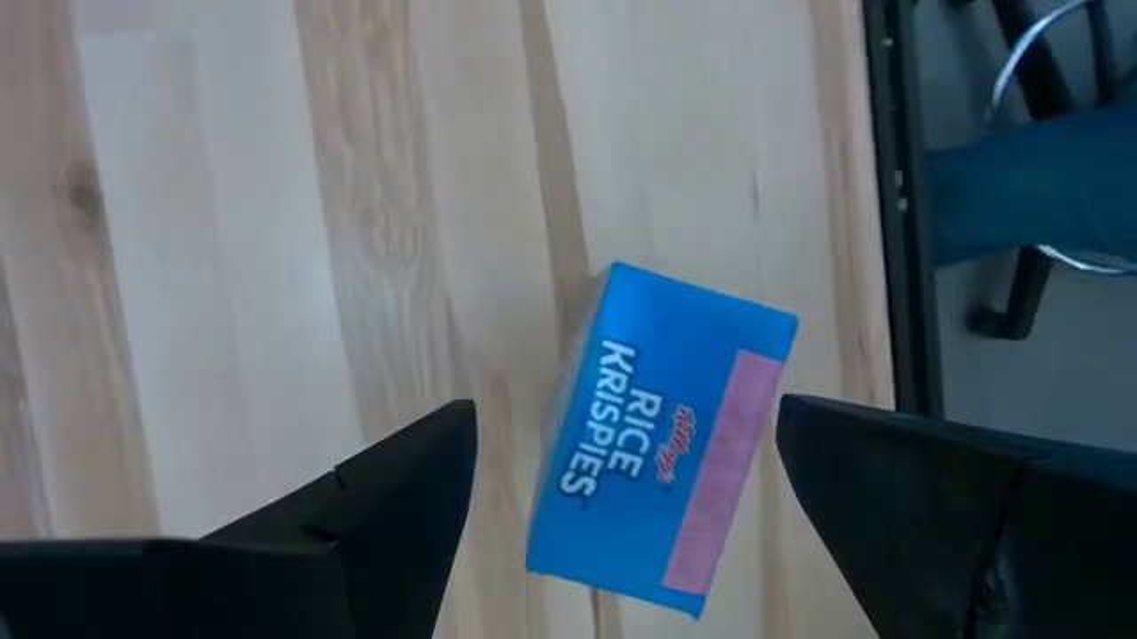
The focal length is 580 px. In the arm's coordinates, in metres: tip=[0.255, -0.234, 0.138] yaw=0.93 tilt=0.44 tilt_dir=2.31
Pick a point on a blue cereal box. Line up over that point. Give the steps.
Blue cereal box: pixel (661, 441)
Going straight down, the gripper lands at: (611, 417)
Gap right in the image ≈ 0.011 m
Gap up in the image ≈ -0.005 m
Image right, in the arm's axes = (cos(yaw), sin(yaw)) = (cos(0.93), sin(0.93)) = (0.598, 0.802)
Image up, in the arm's axes = (-sin(yaw), cos(yaw)) = (-0.802, 0.598)
Move = gap right × image right + gap up × image up = 0.011 × (0.598, 0.802) + (-0.005) × (-0.802, 0.598) = (0.011, 0.006) m
New position = tip + move = (0.255, -0.234) + (0.011, 0.006) = (0.266, -0.228) m
Length of the move = √(0.011² + 0.006²) = 0.013 m
Lined up already (within 0.02 m)? 0.013 < 0.02, so yes
